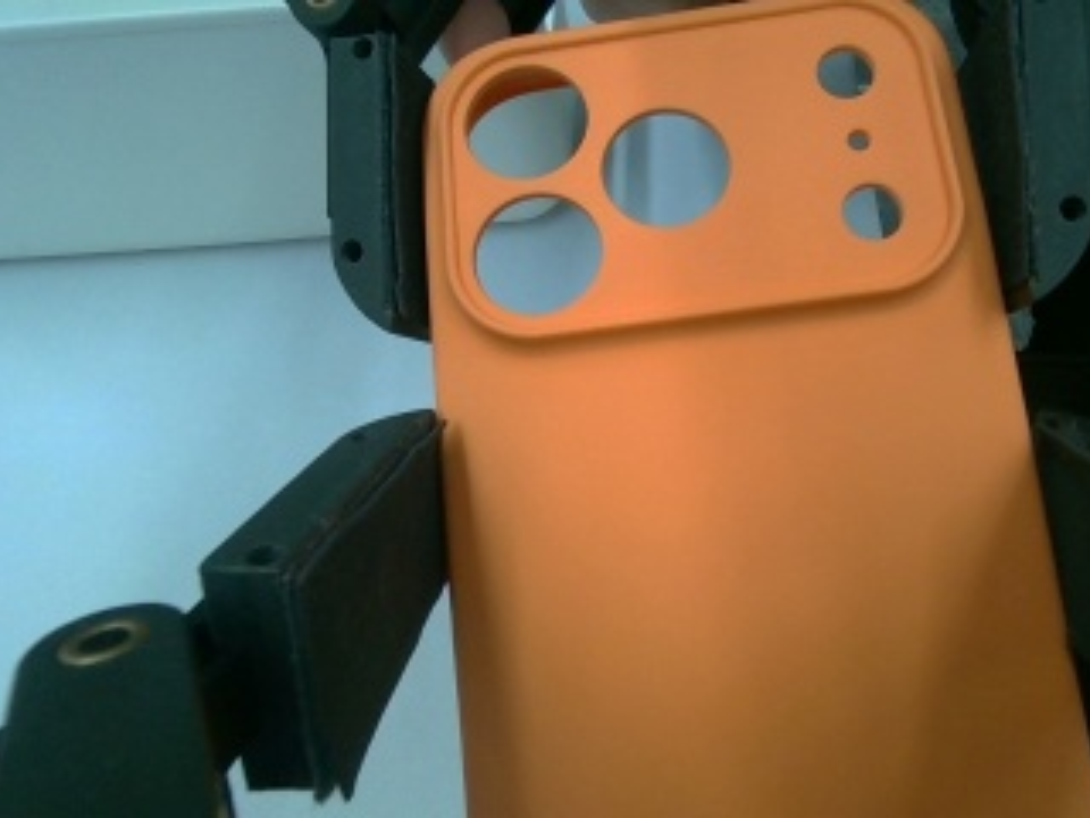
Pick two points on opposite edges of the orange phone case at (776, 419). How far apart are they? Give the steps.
True size ≈ 6.7 cm
Edge pixels: (448, 444), (1018, 402)
Size in pixels = √((1018 - 448)² + (444 - 402)²) = 572 px
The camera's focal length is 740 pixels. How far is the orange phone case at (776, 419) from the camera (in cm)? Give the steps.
Depth = focal length · true size / size in pixels = 740 · 6.7 / 572 = 8.7 cm
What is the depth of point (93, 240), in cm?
26.8
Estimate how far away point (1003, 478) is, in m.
0.084
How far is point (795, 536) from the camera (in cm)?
8.3
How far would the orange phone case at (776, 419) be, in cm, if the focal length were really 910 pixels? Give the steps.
Depth = focal length · true size / size in pixels = 910 · 6.7 / 572 = 10.7 cm
